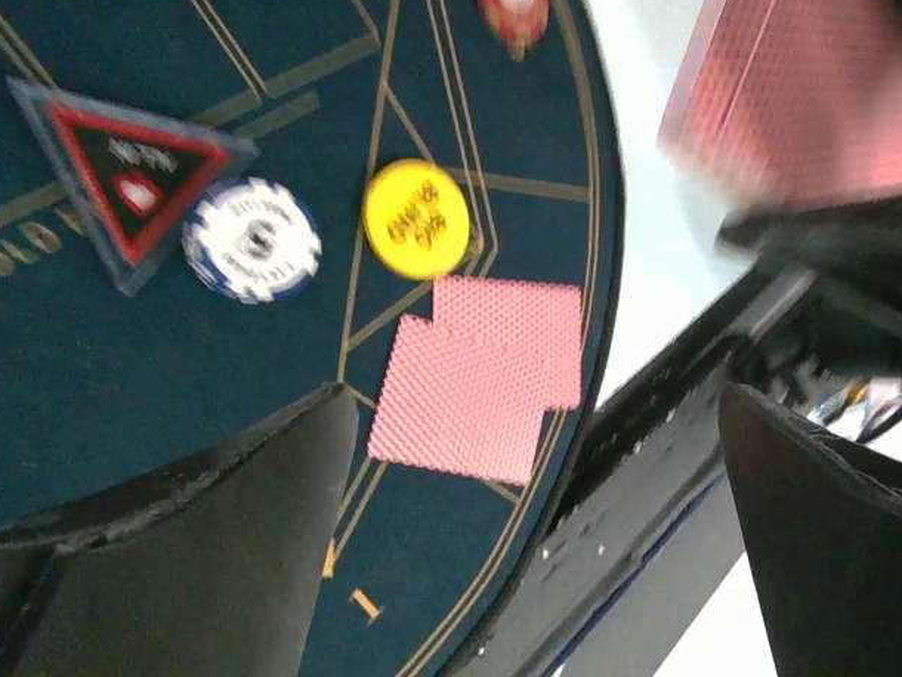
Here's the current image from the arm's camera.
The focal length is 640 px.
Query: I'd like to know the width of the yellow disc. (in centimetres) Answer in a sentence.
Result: A grasp on the yellow disc requires a jaw opening of about 5.0 centimeters.
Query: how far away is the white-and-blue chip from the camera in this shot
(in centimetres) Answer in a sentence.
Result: From where the picture was taken, the white-and-blue chip is about 21.8 centimeters away.
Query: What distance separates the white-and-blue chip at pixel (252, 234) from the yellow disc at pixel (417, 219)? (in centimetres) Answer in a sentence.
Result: The straight-line distance between the white-and-blue chip at pixel (252, 234) and the yellow disc at pixel (417, 219) is 8.2 centimeters.
